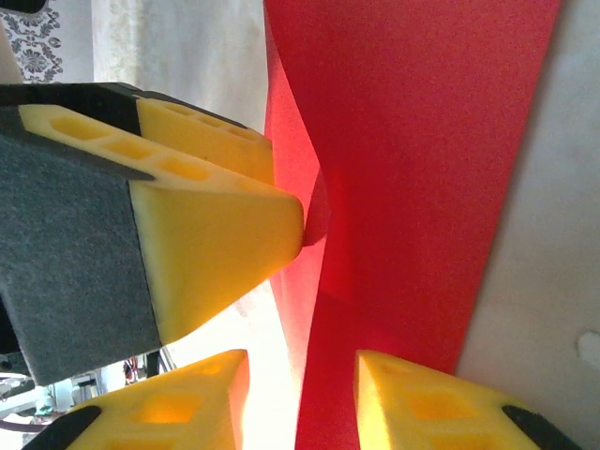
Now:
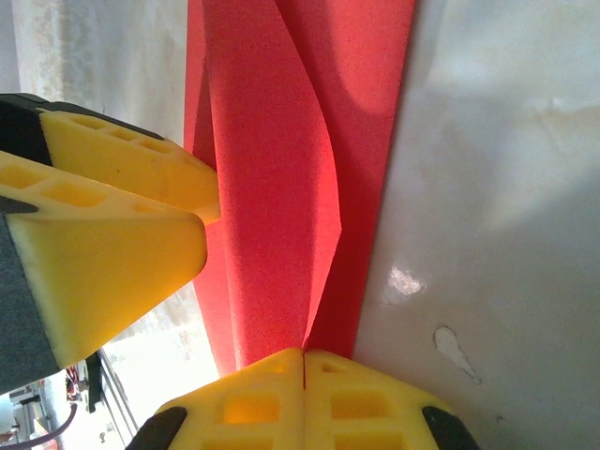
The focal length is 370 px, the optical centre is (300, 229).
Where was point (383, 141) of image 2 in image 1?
[519, 119]
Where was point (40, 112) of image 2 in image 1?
[136, 99]
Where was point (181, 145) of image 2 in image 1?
[263, 134]
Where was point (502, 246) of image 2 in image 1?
out of view
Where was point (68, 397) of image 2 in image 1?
[127, 383]
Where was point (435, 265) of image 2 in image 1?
[583, 261]
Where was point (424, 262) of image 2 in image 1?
[567, 256]
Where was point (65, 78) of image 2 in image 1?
[138, 75]
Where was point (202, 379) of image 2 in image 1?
[269, 374]
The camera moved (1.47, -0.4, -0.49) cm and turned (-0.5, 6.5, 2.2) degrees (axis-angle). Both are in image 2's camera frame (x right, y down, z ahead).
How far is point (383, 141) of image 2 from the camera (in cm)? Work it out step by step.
In image 1: (519, 119)
Lens distortion: small
With the camera's turn undone = (519, 119) rotated by (0.5, -6.5, -2.2) degrees = (462, 115)
Shift in x = 462 - 383 = 79 px
Pixels from centre = 462 - 300 = 162 px
Depth = (focal length * move right - pixels from centre * move ahead) / shift = (370 * 1.47 - 162 * (-0.49)) / 79 = (543.9 - (-79.38)) / 79 = 623.28 / 79 = 7.9 cm
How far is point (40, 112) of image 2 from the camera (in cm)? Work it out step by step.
In image 1: (136, 99)
Lens distortion: small
With the camera's turn undone = (136, 99) rotated by (0.5, -6.5, -2.2) degrees = (77, 95)
Shift in x = 77 - 40 = 37 px
Pixels from centre = 77 - 300 = -223 px
Depth = (focal length * move right - pixels from centre * move ahead) / shift = (370 * 1.47 - (-223) * (-0.49)) / 37 = (543.9 - 109.27) / 37 = 434.63 / 37 = 11.7 cm
